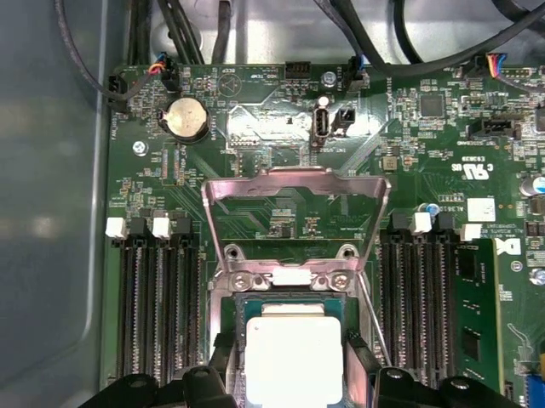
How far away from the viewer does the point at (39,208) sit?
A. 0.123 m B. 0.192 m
A.

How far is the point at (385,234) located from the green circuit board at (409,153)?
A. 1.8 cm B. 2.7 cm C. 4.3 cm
C.

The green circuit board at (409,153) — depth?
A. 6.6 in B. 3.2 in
A.

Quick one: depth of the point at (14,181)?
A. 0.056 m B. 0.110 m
B.

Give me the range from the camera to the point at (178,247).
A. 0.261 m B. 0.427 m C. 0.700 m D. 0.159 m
D.

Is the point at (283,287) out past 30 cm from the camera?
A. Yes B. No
B.

